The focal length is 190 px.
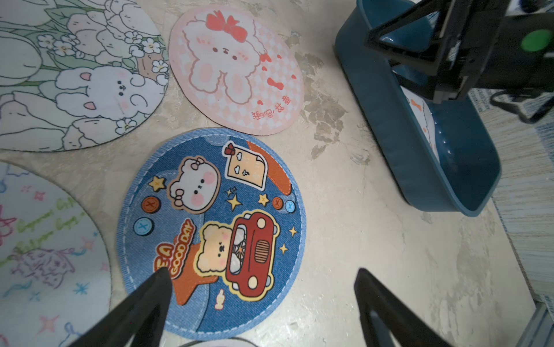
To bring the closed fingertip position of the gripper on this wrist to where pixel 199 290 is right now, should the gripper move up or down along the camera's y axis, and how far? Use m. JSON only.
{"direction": "down", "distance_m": 0.046}

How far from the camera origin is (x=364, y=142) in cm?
31.3

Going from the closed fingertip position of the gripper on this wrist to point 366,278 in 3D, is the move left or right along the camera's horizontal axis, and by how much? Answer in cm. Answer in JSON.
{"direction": "right", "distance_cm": 4.4}

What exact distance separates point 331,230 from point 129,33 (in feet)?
0.97

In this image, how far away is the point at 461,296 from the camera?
0.32 metres

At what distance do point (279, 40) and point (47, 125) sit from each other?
27.0 cm

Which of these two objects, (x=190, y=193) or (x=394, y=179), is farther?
(x=394, y=179)

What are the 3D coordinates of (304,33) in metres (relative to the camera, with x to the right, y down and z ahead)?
(0.059, -0.206, 0.316)

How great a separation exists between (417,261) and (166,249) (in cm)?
34.6

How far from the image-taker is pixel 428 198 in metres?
0.28

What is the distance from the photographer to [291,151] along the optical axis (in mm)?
244

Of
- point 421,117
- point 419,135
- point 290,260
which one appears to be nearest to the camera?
point 290,260

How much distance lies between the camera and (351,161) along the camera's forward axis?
0.942ft

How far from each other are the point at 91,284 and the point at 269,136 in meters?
0.20

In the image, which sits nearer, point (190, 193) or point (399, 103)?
point (190, 193)

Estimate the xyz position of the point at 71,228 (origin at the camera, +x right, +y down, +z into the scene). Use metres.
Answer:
(-0.141, 0.040, 0.139)

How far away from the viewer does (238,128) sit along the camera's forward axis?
0.22 metres

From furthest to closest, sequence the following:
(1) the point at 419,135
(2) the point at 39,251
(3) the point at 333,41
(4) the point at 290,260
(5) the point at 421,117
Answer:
(5) the point at 421,117 > (3) the point at 333,41 > (1) the point at 419,135 > (4) the point at 290,260 > (2) the point at 39,251

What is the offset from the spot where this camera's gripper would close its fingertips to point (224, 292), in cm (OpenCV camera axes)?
(-3.9, 5.1, 7.6)

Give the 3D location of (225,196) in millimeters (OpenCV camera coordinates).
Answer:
(-43, 26, 193)

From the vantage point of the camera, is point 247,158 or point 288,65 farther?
point 288,65

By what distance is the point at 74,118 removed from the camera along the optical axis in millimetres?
155

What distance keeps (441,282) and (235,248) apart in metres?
0.34

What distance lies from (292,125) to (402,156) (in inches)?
6.98

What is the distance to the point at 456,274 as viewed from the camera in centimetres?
32.9

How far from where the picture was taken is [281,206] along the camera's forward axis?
0.22m

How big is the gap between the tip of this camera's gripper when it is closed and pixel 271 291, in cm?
11.1
